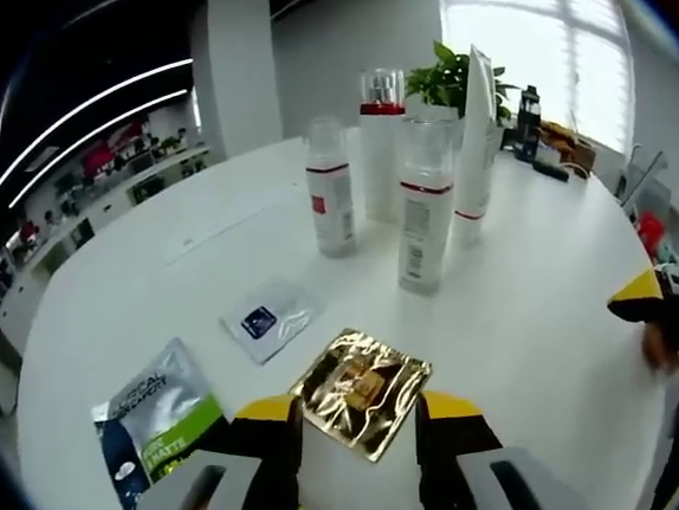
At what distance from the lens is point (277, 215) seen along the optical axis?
12.37 inches

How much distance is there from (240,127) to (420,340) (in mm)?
2628

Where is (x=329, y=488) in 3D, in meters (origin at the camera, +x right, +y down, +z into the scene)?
(-0.007, 0.107, 0.079)

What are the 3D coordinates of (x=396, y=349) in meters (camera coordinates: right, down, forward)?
(0.035, 0.057, 0.142)

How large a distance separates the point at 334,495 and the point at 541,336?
0.167 meters

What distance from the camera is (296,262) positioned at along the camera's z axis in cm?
22.7

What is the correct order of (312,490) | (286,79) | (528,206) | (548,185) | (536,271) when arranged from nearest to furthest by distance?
(312,490)
(536,271)
(528,206)
(548,185)
(286,79)

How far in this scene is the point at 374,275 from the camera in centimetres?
20.2

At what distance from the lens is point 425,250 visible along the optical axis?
0.159m

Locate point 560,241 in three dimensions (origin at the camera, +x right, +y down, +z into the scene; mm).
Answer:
(272, -26, 223)

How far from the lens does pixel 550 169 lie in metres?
0.449

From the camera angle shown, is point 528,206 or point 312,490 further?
point 528,206

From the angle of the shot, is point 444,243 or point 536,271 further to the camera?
point 536,271

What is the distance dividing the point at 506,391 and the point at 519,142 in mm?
725

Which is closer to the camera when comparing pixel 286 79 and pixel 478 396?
pixel 478 396

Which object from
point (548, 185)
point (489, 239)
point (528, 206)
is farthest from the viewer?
point (548, 185)

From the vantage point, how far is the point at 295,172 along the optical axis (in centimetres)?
48.1

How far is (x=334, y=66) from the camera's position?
2203 mm

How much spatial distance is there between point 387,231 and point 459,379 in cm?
16.9

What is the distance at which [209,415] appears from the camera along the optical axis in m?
0.109

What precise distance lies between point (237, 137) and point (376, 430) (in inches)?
104.19

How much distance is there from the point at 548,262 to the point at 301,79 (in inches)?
128.28

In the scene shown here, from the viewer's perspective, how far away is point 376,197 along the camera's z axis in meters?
0.265
